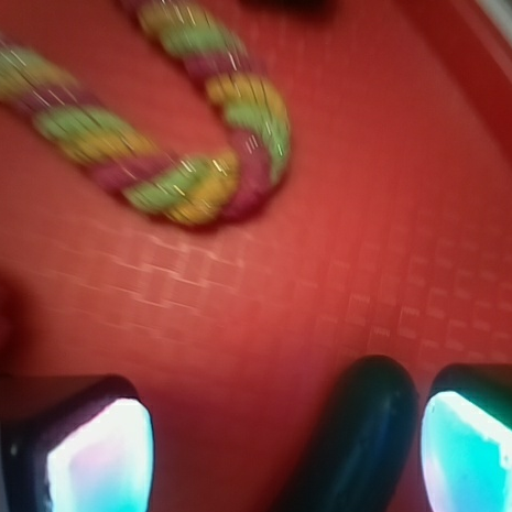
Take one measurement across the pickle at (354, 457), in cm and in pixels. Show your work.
Actual span ≈ 2.3 cm
Opposite edges: (313, 436), (398, 481)
Span in pixels = √((398 - 313)² + (481 - 436)²) = 96 px
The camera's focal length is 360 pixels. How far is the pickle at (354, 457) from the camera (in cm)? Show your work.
Depth = focal length · actual span / span in pixels = 360 · 2.3 / 96 = 8.6 cm
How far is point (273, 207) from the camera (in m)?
0.112
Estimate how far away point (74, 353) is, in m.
0.097
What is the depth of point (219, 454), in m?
0.098
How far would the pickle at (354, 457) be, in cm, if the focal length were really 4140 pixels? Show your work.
Depth = focal length · actual span / span in pixels = 4140 · 2.3 / 96 = 99.2 cm
